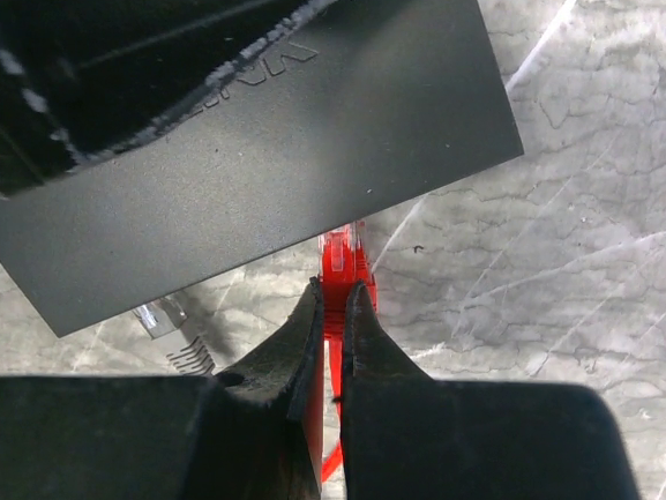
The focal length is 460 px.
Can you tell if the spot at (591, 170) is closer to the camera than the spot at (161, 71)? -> no
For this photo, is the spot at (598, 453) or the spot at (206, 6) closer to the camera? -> the spot at (598, 453)
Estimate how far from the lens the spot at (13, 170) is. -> 0.06m
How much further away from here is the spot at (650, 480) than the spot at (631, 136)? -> 0.05m
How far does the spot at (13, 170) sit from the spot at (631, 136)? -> 0.16m
